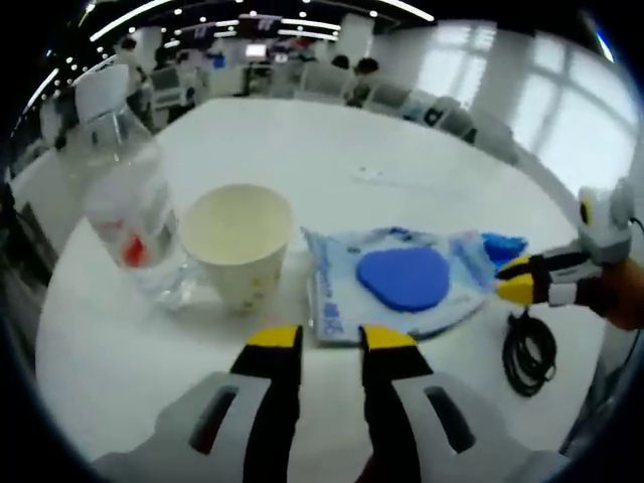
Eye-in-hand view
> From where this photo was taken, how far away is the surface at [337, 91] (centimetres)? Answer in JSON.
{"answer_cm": 180.3}
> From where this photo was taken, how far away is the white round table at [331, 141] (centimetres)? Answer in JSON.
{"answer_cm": 44.2}
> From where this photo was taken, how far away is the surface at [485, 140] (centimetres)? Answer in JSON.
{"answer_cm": 121.9}
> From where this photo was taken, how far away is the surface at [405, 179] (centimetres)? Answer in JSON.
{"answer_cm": 37.7}
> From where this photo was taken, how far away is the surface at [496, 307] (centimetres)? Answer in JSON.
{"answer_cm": 20.3}
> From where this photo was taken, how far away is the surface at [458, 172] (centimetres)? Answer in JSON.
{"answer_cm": 51.0}
